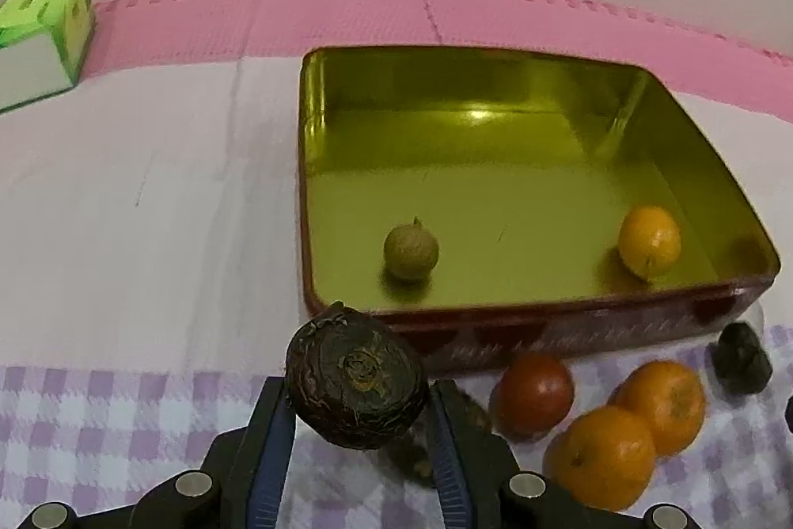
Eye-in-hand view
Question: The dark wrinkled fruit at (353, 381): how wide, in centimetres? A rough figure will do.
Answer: Approximately 3 cm

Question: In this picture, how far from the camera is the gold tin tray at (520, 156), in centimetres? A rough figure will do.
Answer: Approximately 28 cm

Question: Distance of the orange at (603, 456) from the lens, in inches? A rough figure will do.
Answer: Approximately 6 in

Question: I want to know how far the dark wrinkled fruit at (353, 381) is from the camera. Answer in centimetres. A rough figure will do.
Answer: Approximately 11 cm

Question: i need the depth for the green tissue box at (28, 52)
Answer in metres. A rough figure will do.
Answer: Approximately 0.29 m

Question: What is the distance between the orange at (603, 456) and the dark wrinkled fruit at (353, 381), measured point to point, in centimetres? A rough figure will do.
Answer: Approximately 10 cm

